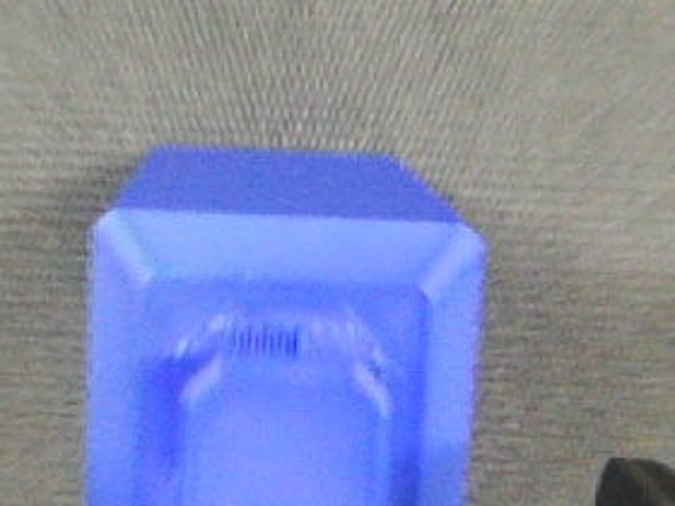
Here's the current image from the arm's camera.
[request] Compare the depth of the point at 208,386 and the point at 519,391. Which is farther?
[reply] The point at 519,391.
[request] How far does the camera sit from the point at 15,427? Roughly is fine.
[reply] 21 cm.
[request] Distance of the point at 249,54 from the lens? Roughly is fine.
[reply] 20 cm.
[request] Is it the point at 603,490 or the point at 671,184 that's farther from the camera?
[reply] The point at 671,184.
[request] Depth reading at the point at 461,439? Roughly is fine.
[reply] 14 cm.
